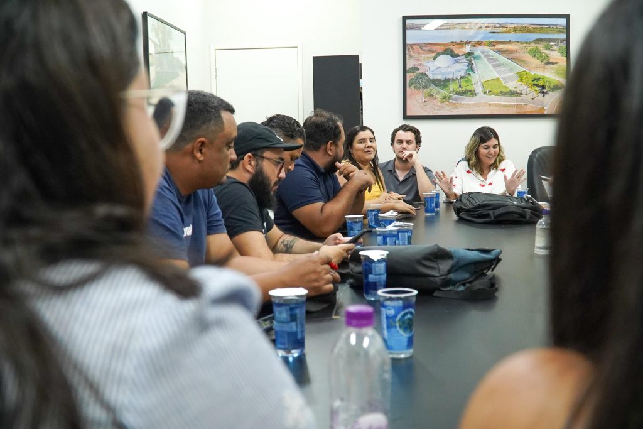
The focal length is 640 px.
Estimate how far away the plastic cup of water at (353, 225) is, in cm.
301.4
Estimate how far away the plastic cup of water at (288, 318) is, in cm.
140.5
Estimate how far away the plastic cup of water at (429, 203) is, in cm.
403.1
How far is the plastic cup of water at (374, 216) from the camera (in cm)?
337.7
